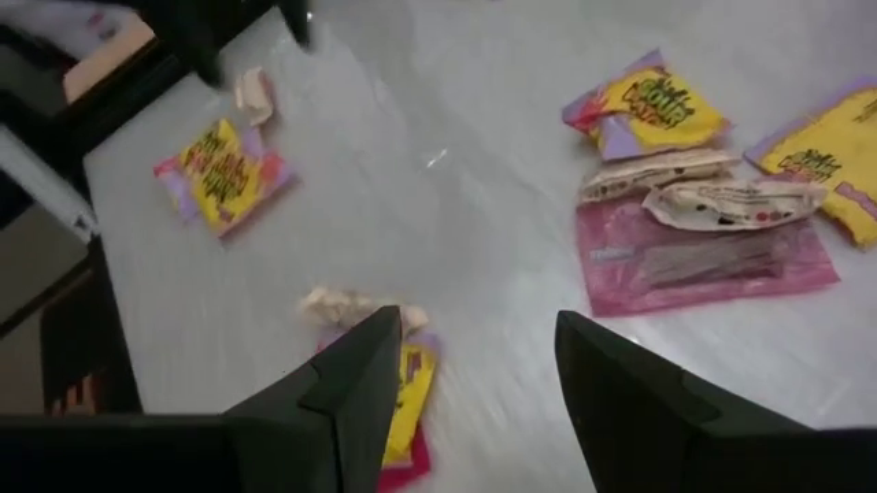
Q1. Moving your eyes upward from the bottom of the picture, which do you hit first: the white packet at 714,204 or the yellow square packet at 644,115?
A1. The white packet.

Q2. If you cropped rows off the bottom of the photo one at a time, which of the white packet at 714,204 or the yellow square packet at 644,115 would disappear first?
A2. The white packet.

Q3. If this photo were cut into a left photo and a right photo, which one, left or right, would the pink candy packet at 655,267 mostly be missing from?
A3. Left.

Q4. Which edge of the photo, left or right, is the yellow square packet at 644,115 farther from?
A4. Left.

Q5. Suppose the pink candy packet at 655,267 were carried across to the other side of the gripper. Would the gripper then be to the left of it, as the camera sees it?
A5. No.

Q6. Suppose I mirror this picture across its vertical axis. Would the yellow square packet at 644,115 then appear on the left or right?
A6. Left.

